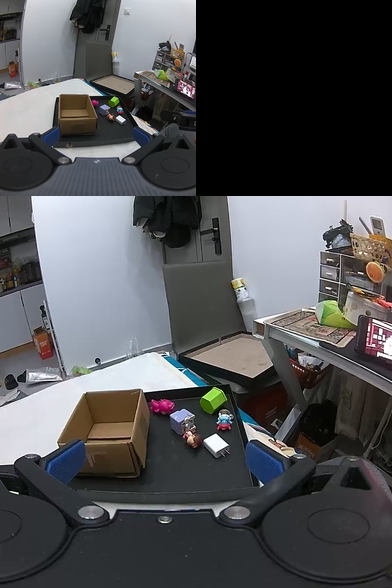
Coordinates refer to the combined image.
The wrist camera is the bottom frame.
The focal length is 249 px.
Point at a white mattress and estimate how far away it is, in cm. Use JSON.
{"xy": [41, 408], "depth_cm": 75.9}
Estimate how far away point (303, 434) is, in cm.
82.3
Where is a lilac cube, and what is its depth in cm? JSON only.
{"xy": [179, 420], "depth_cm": 56.2}
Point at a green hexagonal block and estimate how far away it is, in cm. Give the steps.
Pixel: (212, 398)
Opposite edges: (202, 409), (222, 391)
Size in the image = √((222 − 202)² + (409 − 391)²) = 27 px
True size ≈ 6.9 cm
Distance = focal length × true size / size in the image = 249 × 6.9 / 27 = 63.6 cm
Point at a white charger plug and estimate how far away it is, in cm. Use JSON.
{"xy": [217, 445], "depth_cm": 50.8}
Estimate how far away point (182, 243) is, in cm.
143.4
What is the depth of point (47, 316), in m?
1.735
